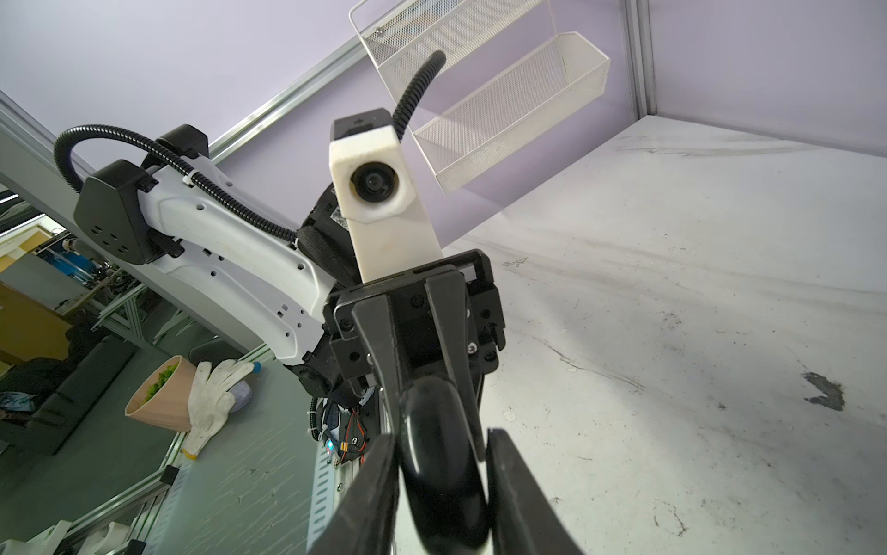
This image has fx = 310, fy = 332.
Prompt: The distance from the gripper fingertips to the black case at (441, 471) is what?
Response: 1.9 cm.

